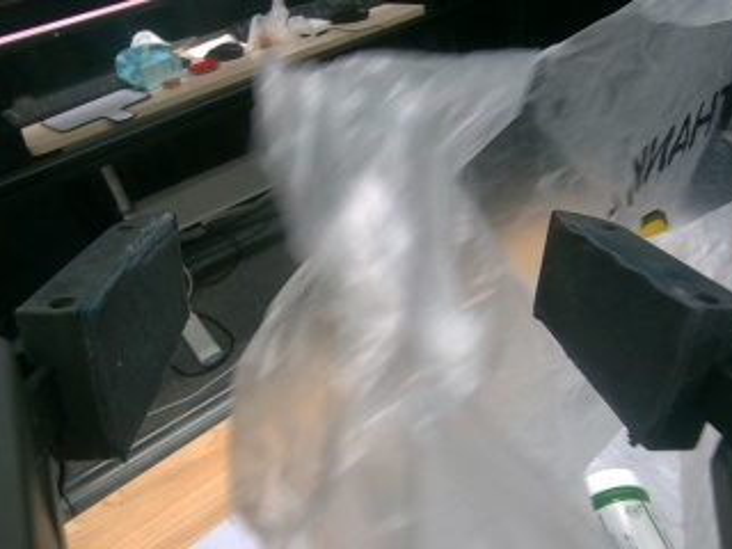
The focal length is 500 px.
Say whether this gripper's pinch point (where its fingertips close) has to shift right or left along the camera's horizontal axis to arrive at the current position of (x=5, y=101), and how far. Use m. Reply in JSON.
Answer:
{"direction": "left", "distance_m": 0.924}

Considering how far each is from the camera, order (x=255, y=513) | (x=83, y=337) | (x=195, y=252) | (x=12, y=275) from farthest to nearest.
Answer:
(x=195, y=252)
(x=12, y=275)
(x=255, y=513)
(x=83, y=337)

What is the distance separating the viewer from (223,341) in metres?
1.501

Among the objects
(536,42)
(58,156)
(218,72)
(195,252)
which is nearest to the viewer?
(58,156)

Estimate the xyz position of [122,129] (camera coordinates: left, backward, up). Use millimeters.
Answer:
(456, -901, 272)

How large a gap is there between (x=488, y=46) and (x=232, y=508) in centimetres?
131.6

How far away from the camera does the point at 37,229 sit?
1.392 meters

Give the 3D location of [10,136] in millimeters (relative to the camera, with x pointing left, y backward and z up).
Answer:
(905, -1204, 352)

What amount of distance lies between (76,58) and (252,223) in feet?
2.943

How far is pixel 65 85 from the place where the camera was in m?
1.268

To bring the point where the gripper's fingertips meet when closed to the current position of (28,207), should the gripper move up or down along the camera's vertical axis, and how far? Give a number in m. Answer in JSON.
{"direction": "up", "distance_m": 0.186}

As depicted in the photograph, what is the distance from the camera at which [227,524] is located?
34.8cm

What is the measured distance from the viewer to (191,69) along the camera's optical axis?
3.660ft

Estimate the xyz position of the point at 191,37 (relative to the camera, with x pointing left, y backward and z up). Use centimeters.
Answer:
(50.3, -139.3, 67.9)

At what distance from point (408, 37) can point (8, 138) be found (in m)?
1.053

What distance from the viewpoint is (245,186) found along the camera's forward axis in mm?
1688

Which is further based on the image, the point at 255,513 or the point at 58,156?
the point at 58,156

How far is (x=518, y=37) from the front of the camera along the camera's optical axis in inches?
50.39

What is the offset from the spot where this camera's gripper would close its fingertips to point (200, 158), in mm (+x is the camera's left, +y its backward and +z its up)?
(526, -1438, 362)

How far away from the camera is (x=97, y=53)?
4.158 feet

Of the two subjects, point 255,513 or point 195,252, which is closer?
point 255,513

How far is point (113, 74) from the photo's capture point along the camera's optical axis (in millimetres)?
1192

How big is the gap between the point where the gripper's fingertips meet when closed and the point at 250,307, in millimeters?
1551

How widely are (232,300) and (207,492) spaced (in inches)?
51.42

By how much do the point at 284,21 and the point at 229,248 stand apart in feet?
3.008

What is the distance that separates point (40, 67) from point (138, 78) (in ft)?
1.146

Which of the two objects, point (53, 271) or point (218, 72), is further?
point (53, 271)
